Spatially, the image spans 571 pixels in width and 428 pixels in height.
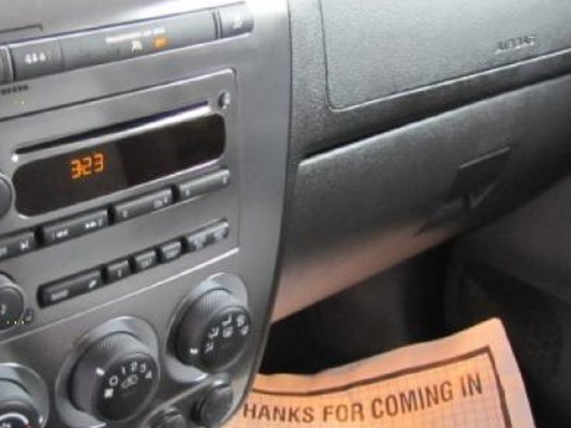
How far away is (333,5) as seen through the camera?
821 mm

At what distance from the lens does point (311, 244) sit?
0.93 meters

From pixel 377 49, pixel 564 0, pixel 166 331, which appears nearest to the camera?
pixel 166 331

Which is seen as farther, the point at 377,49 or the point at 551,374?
the point at 551,374

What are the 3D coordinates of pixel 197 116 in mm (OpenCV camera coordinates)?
(-57, -63, 703)

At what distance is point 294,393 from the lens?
3.97ft

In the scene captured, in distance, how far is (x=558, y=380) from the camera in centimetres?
132

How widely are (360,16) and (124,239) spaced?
0.29 metres

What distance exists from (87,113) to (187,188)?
3.8 inches

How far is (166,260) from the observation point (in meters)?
0.71

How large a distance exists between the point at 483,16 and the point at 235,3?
315mm

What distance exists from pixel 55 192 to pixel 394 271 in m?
0.79

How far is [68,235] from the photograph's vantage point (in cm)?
65

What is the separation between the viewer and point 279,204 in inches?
31.7

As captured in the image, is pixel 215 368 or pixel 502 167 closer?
pixel 215 368

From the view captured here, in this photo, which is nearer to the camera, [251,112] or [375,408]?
[251,112]

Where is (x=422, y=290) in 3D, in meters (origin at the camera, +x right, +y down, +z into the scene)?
(0.18, 0.10, 1.40)

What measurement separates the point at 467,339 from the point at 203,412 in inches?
18.7

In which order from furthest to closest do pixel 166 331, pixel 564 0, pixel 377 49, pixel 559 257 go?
1. pixel 559 257
2. pixel 564 0
3. pixel 377 49
4. pixel 166 331

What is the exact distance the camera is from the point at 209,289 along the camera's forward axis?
753 mm

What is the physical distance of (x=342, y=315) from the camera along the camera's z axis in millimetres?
1385

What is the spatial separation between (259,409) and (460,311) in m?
0.35

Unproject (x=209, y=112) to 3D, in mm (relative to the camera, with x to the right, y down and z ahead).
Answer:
(-50, -66, 711)
